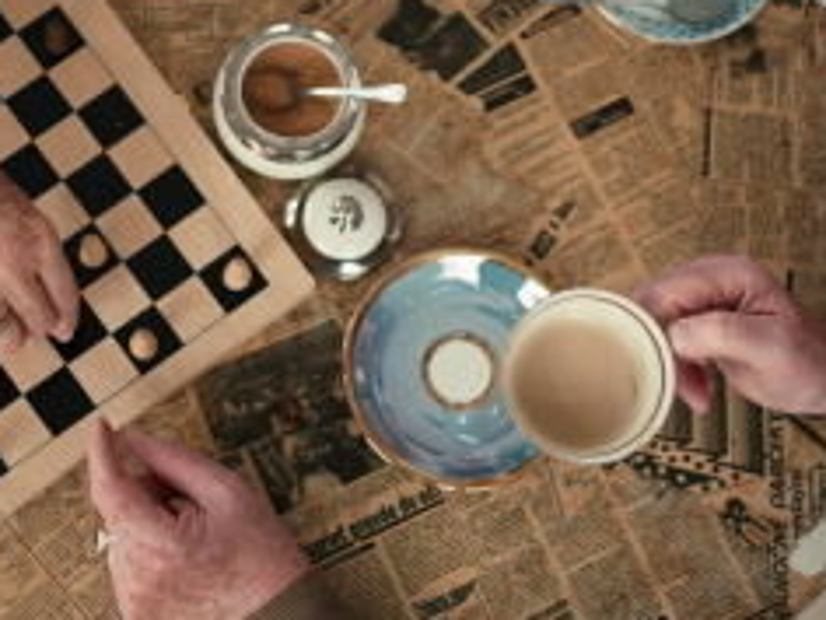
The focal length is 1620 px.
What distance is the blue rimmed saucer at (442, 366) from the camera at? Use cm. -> 103.8 cm
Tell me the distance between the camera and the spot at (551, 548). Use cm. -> 102.6 cm
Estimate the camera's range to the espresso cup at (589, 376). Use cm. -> 99.0 cm
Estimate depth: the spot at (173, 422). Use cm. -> 103.4 cm
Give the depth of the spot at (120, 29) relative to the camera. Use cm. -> 108.5 cm
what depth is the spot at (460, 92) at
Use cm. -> 109.6 cm
